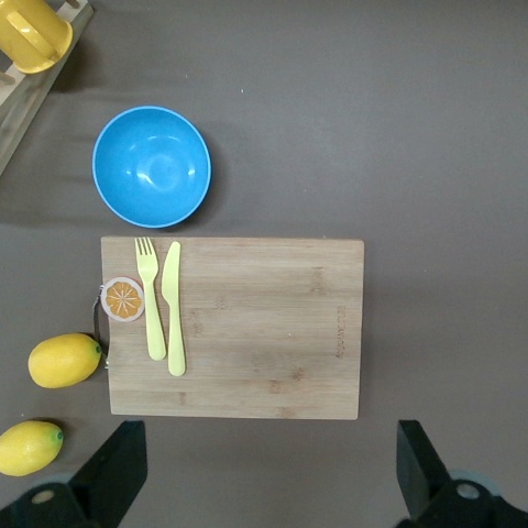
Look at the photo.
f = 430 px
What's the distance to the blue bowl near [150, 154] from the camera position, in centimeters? 51.4 centimeters
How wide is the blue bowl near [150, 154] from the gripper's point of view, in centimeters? 13.1 centimeters
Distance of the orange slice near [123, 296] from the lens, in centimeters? 53.7 centimeters
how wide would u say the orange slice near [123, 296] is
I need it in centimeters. 5.4 centimeters
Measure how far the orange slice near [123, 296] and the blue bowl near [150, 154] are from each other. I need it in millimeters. 180 millimeters
